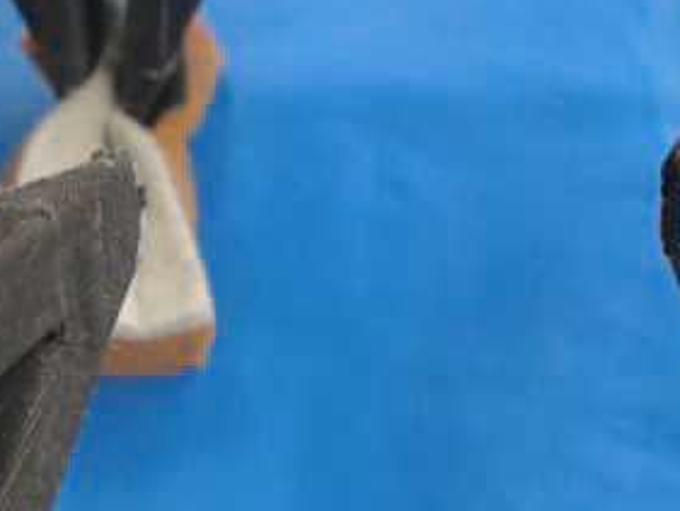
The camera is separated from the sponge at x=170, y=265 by 0.36 m.
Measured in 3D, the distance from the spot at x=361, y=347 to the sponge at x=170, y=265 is 0.06 m.
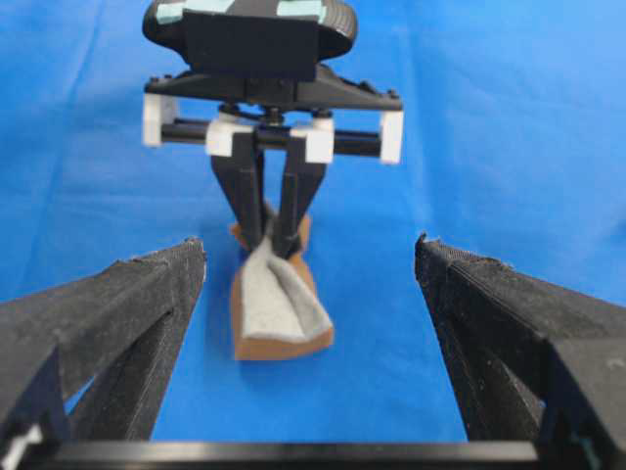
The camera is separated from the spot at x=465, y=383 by 0.13 m.
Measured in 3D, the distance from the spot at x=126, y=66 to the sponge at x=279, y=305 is 0.27 m.
